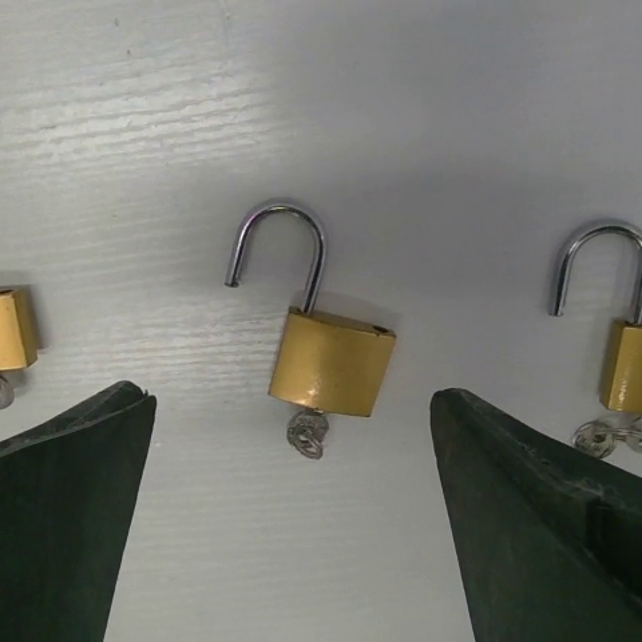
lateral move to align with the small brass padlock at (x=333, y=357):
0.014 metres to the right.
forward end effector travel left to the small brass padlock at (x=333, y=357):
0.034 metres.
